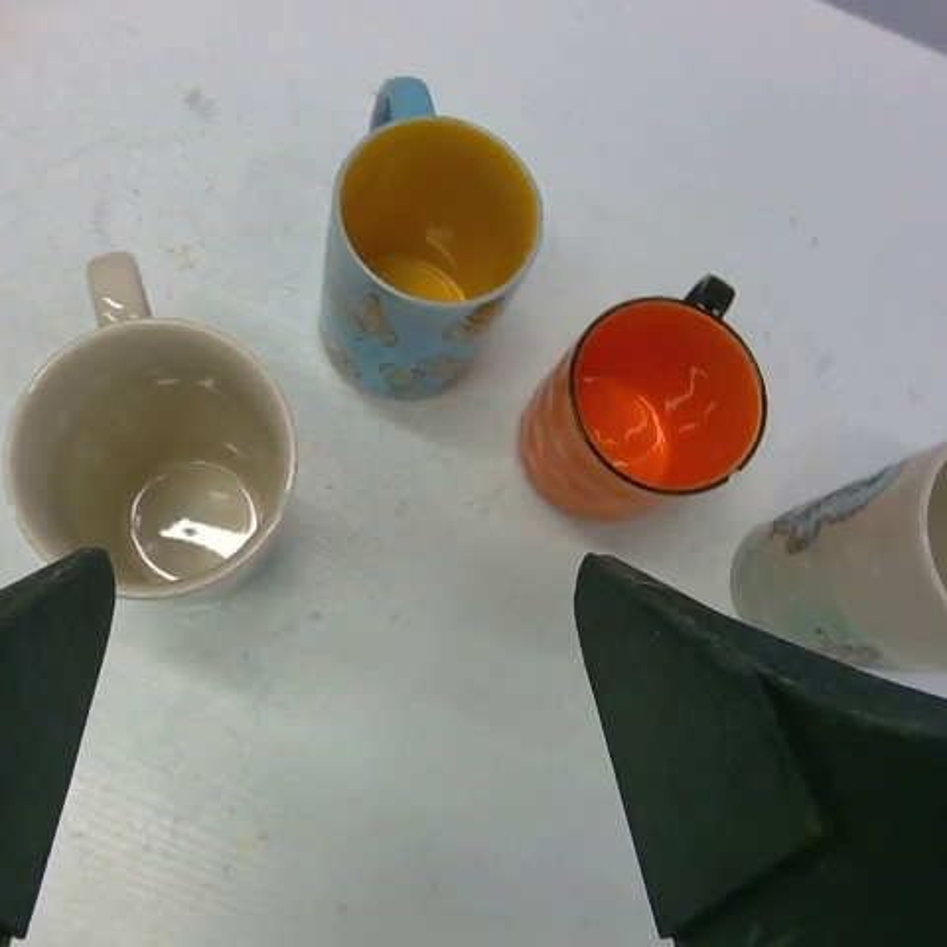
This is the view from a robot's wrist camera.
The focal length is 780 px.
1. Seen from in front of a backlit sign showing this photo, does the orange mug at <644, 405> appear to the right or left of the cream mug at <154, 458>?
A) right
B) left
A
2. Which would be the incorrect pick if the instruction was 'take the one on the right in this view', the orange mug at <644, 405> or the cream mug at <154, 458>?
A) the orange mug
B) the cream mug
B
